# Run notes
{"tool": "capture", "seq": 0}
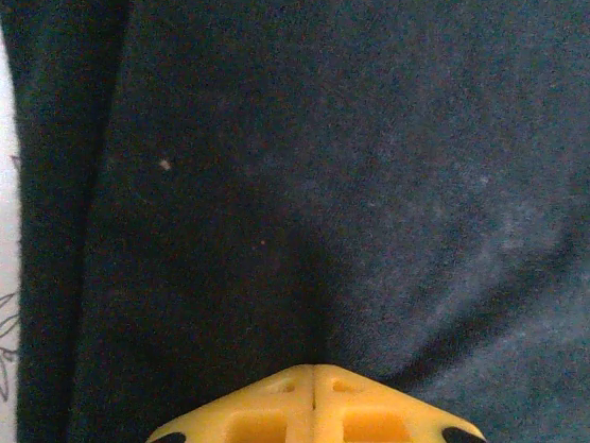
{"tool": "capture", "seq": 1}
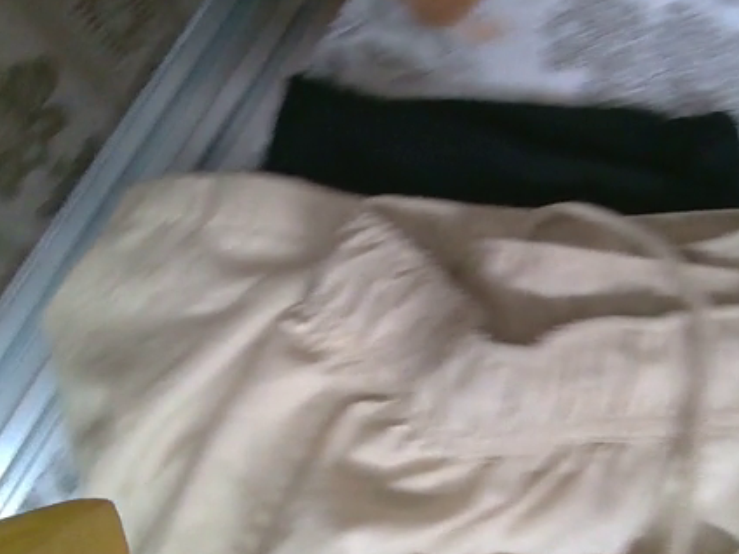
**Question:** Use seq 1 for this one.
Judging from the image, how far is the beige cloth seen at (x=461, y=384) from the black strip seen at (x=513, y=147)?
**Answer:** The vector from the beige cloth seen at (x=461, y=384) to the black strip seen at (x=513, y=147) has a length of 12.6 cm.

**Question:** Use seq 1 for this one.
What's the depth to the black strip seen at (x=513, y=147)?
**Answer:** The black strip seen at (x=513, y=147) lies at roughly 28.6 cm from the camera.

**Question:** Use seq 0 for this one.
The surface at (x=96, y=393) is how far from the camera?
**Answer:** The camera sees the surface at (x=96, y=393) at a depth of 7.4 cm.

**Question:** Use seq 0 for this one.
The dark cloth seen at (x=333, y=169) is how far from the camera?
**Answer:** From the lens, the dark cloth seen at (x=333, y=169) is about 8.8 cm away.

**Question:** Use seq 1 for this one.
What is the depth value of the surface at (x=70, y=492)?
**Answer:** The picture puts the surface at (x=70, y=492) at a depth of 28.5 cm.

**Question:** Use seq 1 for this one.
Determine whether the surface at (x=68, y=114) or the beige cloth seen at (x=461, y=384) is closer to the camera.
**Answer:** Out of the surface at (x=68, y=114) and the beige cloth seen at (x=461, y=384), closest to the camera is the beige cloth seen at (x=461, y=384).

